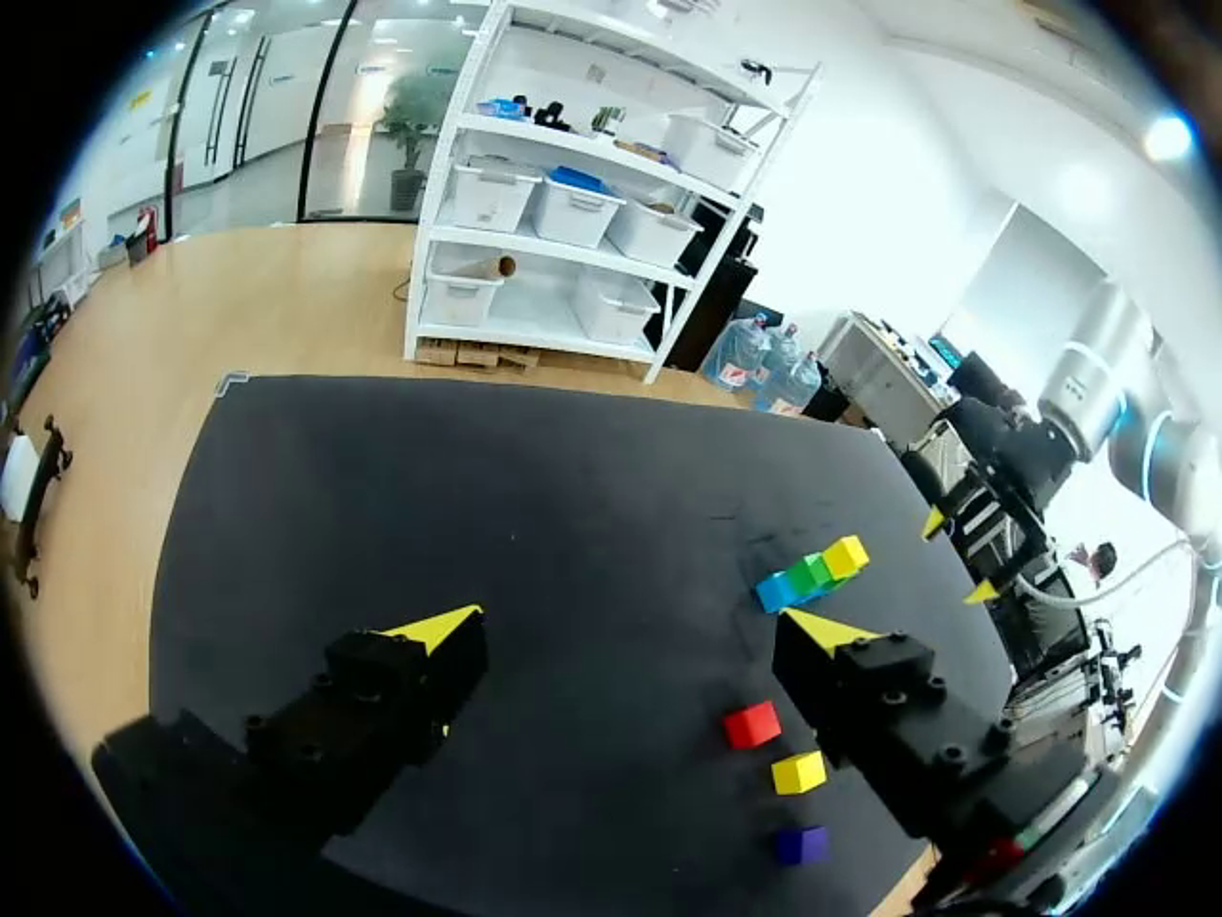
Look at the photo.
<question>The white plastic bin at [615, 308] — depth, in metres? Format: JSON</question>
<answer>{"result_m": 1.580}</answer>
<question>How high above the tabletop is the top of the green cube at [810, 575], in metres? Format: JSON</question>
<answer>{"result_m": 0.061}</answer>
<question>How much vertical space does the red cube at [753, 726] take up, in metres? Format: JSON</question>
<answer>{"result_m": 0.031}</answer>
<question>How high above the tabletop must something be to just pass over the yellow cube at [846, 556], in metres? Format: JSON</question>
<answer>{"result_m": 0.090}</answer>
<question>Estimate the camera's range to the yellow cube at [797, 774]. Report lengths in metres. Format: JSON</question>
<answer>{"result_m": 0.222}</answer>
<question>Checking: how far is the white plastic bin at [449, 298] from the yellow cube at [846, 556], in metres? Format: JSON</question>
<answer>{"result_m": 1.471}</answer>
